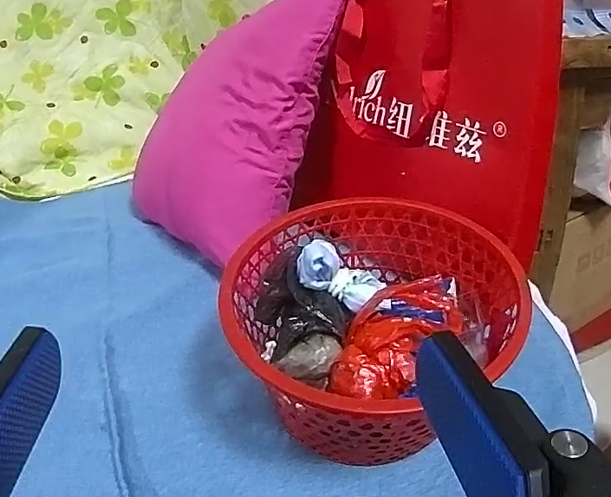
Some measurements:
> Checking: how far is the spot at pixel x=87, y=303 from my camera right now? (Unit: mm) Leave out the unit.
624
> Which sits in front relative to the camera, the spot at pixel x=230, y=372 or the spot at pixel x=426, y=319?
spot at pixel x=426, y=319
> How far is the spot at pixel x=473, y=387 from me, looking through this camera? (Unit: mm) Leave out the unit.
108
> Which lies at a shorter distance from the camera: the spot at pixel x=341, y=294 or the spot at pixel x=130, y=0?
spot at pixel x=341, y=294
> depth of the spot at pixel x=242, y=157
(Unit: mm) Leave out the unit.
605
